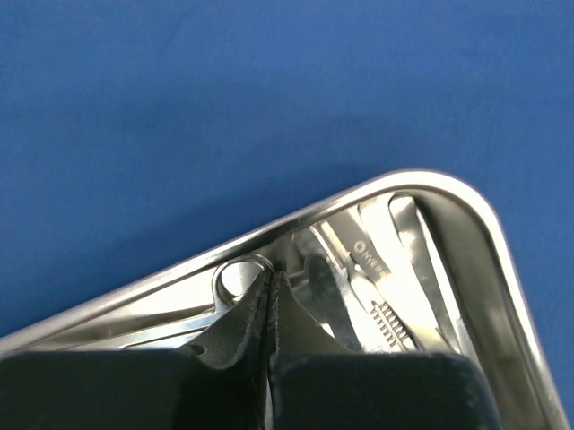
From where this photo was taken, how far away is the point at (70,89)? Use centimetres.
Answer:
It's about 13.7 centimetres away.
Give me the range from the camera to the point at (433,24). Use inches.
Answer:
Approximately 5.2 inches.
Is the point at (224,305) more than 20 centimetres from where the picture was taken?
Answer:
no
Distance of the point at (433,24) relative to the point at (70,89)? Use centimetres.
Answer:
~14.4 centimetres
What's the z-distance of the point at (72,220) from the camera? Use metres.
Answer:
That's 0.146 metres.
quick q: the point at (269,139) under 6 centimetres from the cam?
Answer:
no
